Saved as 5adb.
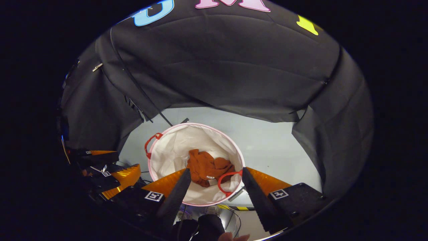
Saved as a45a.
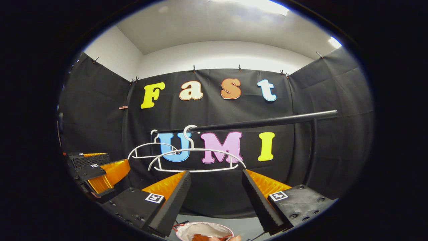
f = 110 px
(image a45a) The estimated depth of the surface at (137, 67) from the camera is 111 centimeters.
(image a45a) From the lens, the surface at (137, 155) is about 81 centimeters away.
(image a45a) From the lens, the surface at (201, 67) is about 115 centimeters away.
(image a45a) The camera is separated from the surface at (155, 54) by 122 centimeters.
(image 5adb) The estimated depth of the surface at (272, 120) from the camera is 103 centimeters.
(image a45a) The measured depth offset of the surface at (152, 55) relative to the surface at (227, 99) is 26 centimeters.
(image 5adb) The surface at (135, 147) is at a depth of 105 centimeters.
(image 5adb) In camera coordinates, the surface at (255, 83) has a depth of 66 centimeters.
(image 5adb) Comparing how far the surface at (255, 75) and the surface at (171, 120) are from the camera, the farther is the surface at (171, 120).
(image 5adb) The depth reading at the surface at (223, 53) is 47 centimeters.
